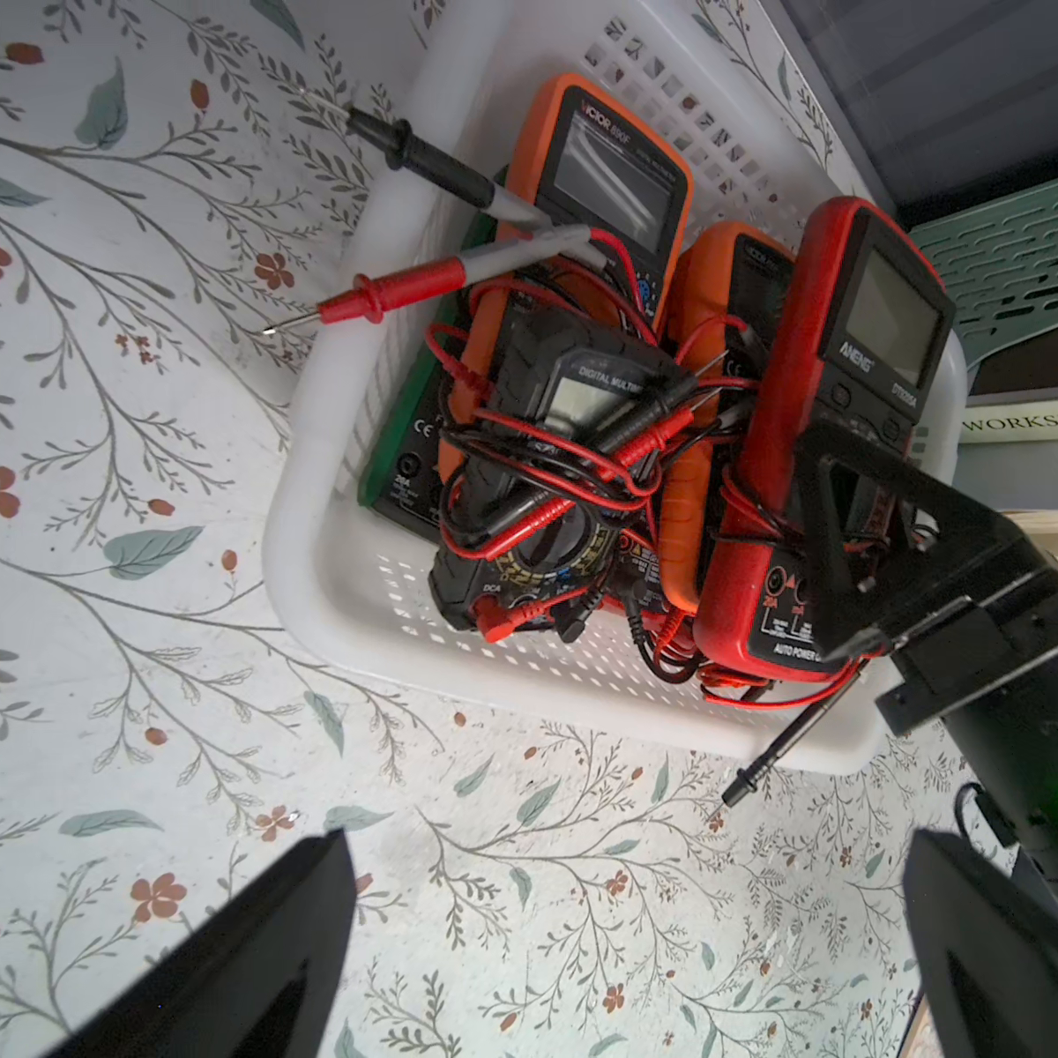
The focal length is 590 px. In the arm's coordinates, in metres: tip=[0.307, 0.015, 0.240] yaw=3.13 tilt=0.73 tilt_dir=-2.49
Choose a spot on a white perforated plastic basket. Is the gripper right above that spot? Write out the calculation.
White perforated plastic basket: at (360, 607)
Going straight down, the gripper lands at: (408, 678)
Gap right in the picture ≈ -0.011 m
Gap up in the picture ≈ 0.021 m
Picture right, in the arm's axes = (cos(yaw), sin(yaw)) = (cos(3.13), sin(3.13)) = (-1.000, 0.012)
Picture up, in the arm's axes = (-sin(yaw), cos(yaw)) = (-0.012, -1.000)
Move = gap right × picture right + gap up × picture up = -0.011 × (-1.000, 0.012) + 0.021 × (-0.012, -1.000) = (0.011, -0.021) m
Goal = tip + move = (0.307, 0.015) + (0.011, -0.021) = (0.318, -0.006) m
Distance to move = √(0.011² + (-0.021)²) = 0.024 m
Lined up (within 0.02 m)? 0.024 ≥ 0.02, so no
